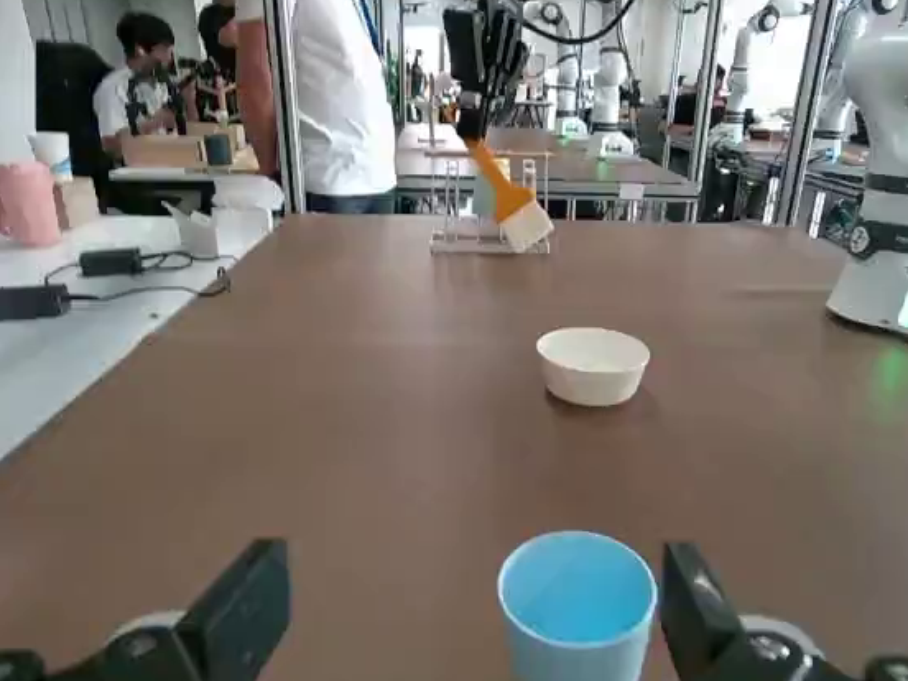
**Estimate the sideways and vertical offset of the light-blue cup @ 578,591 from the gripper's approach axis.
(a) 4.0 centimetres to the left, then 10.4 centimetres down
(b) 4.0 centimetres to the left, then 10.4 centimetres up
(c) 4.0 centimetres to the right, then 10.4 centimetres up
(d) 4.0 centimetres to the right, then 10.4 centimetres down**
(d) 4.0 centimetres to the right, then 10.4 centimetres down

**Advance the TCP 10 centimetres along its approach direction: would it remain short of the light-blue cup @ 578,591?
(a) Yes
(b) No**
(a) Yes

